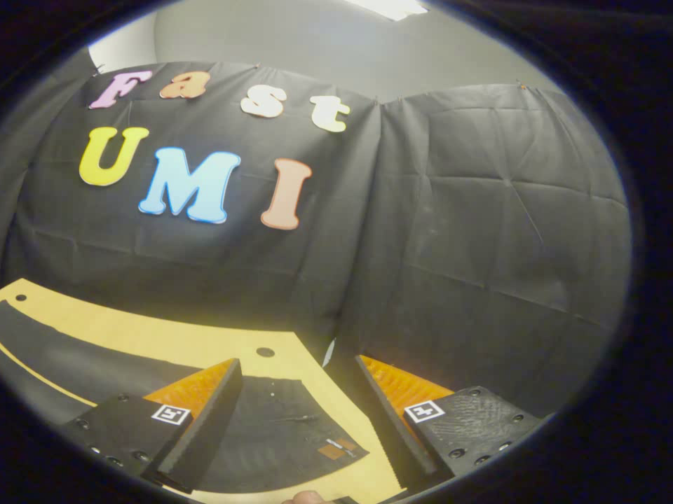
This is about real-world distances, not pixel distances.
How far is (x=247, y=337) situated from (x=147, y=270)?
0.439 metres

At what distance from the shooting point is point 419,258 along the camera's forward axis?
64.7 centimetres

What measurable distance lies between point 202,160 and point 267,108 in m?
0.308

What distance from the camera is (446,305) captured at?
0.567 meters

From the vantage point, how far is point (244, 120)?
61.6 centimetres

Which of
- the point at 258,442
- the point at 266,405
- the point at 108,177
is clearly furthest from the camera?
the point at 108,177

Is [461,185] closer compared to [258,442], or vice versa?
[258,442]

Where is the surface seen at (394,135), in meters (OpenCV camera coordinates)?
(0.231, -0.482, 0.733)

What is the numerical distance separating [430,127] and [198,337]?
1.068 metres

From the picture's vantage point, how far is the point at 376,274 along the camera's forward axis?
75.1cm

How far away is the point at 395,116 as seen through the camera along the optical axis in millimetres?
725

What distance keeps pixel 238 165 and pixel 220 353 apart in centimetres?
64.8

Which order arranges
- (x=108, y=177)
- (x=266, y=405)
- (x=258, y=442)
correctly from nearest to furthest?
(x=258, y=442)
(x=266, y=405)
(x=108, y=177)

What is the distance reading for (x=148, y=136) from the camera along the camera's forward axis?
497 millimetres

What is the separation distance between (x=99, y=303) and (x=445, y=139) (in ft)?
4.518

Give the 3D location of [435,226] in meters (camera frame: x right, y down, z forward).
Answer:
(0.286, -0.087, 0.617)

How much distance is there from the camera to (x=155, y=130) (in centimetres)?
50.1

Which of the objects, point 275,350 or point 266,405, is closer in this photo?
point 266,405

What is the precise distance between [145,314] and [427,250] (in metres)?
0.984

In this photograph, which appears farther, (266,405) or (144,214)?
(144,214)

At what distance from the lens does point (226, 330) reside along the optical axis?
67.1 cm

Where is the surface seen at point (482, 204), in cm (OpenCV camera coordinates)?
(39.5, -15.2, 51.6)

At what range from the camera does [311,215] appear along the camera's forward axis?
77.4 cm
